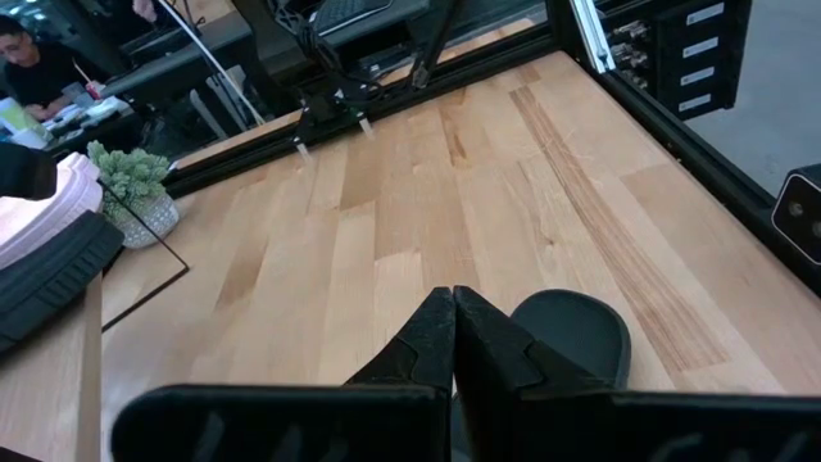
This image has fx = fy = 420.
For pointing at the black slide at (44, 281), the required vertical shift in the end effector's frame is down.
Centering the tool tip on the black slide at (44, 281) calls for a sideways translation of 21 centimetres to the left.
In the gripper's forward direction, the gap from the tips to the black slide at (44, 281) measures 10 centimetres.
